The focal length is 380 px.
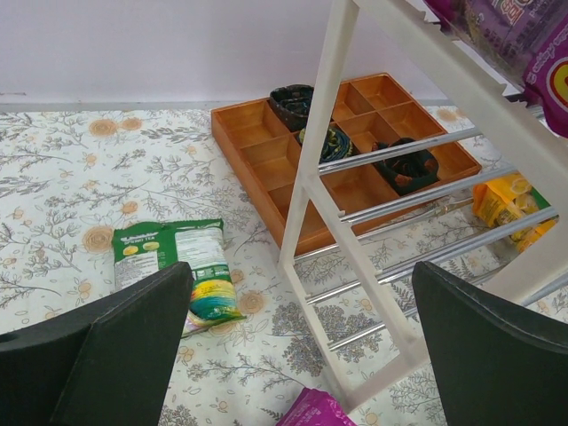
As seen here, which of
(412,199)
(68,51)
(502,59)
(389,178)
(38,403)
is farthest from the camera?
(68,51)

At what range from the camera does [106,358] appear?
8.7 centimetres

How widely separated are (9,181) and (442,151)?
24.63 inches

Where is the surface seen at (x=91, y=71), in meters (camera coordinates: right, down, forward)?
(-0.293, -0.217, 0.603)

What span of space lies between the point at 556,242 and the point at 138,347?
0.143 m

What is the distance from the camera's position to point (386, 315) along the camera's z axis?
26.3 centimetres

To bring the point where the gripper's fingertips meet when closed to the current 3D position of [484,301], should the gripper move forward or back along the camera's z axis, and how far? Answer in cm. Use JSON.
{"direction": "back", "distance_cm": 5.4}

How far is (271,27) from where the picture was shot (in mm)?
597

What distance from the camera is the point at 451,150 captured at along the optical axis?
602mm

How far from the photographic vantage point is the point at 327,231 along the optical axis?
0.473 metres

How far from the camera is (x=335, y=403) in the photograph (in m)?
0.346

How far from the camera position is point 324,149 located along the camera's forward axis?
0.554m

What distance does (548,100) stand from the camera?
0.441 feet

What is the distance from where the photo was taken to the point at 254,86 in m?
0.680

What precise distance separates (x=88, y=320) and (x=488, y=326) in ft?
0.298

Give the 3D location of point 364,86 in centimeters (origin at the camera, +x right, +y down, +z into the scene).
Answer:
(14.8, -23.2, 69.3)

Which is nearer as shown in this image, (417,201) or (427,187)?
(417,201)

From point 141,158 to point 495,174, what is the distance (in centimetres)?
46.5

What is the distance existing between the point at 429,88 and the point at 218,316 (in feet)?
2.056

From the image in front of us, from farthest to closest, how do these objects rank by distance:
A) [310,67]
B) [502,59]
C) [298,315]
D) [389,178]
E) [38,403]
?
[310,67], [389,178], [298,315], [502,59], [38,403]

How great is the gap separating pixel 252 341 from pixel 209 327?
0.050 m

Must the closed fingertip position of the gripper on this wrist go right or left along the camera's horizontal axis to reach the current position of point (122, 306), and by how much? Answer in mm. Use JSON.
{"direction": "left", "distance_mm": 48}

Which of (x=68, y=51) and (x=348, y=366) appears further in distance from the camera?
(x=68, y=51)

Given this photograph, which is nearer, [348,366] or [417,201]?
[417,201]

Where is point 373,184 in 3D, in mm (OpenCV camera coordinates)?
(131, -42, 551)

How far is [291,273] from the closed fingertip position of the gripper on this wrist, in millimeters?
304

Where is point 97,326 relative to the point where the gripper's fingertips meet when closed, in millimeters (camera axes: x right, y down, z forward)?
(-48, 4, -64)
